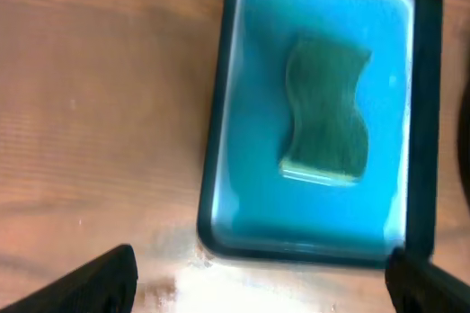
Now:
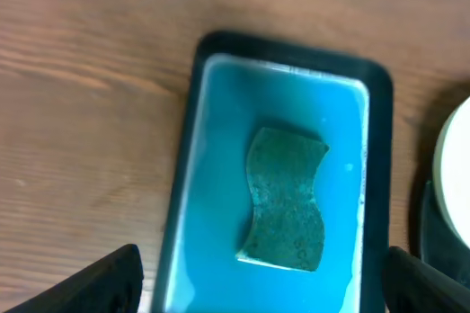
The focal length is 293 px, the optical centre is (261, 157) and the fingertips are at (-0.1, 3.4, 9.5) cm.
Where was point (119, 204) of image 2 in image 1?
[163, 121]
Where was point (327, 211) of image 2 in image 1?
[371, 122]
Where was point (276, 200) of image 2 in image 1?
[317, 110]
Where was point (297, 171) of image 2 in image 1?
[338, 81]
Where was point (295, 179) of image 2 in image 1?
[336, 90]
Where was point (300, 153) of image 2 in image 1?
[340, 64]
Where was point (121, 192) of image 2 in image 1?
[164, 109]
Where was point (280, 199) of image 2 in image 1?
[321, 109]
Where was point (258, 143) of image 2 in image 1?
[296, 56]
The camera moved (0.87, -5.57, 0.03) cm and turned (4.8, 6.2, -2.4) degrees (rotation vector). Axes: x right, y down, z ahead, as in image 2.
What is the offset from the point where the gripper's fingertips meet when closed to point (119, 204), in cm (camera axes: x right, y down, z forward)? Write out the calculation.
Match in image 1: (163, 121)
Lens distortion: small
Corrected for the turn = (163, 121) rotated by (-4.8, -6.2, 2.4) degrees = (128, 140)
Shift in y = 140 - 204 = -64 px
Pixels from centre = 140 - 157 = -17 px
Depth = (focal length · move down - pixels from centre · move ahead) / shift = (293 · (-5.57) - (-17) · 0.03) / (-64) = (-1632.01 - (-0.51)) / (-64) = -1631.5 / (-64) = 25.5 cm
Right of the camera = (x - centre x) · depth / focal length = (119 - 261) · 25.5 / 293 = -12.4 cm
Down from the camera = (y - centre y) · depth / focal length = (204 - 157) · 25.5 / 293 = 4.1 cm
From the fingertips = (right, down, depth) - fingertips = (-12.4, 4.1, 25.5) - (-0.1, 3.4, 9.5) = (-12.3, 0.7, 16.0) cm
If I closed now, would that point be between the fingertips? no
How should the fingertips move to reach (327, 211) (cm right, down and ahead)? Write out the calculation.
Match in image 1: (371, 122)
Lens distortion: small
Corrected for the turn = (371, 122) rotated by (-4.8, -6.2, 2.4) degrees = (336, 151)
Shift in y = 151 - 211 = -60 px
Pixels from centre = 151 - 157 = -6 px
Depth = (focal length · move down - pixels from centre · move ahead) / shift = (293 · (-5.57) - (-6) · 0.03) / (-60) = (-1632.01 - (-0.18)) / (-60) = -1631.83 / (-60) = 27.2 cm
Right of the camera = (x - centre x) · depth / focal length = (327 - 261) · 27.2 / 293 = 6.1 cm
Down from the camera = (y - centre y) · depth / focal length = (211 - 157) · 27.2 / 293 = 5.0 cm
From the fingertips = (right, down, depth) - fingertips = (6.1, 5.0, 27.2) - (-0.1, 3.4, 9.5) = (6.2, 1.6, 17.7) cm
If I closed now, would that point be between the fingertips? no
